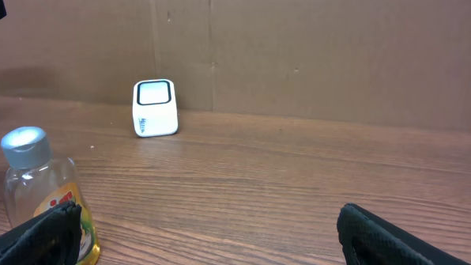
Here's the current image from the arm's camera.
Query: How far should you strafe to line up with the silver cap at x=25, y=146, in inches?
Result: It's 6 in left.
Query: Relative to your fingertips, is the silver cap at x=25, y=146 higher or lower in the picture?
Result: The silver cap at x=25, y=146 is higher in the picture.
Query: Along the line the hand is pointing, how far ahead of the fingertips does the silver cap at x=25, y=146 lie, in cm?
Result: The silver cap at x=25, y=146 is 10 cm ahead.
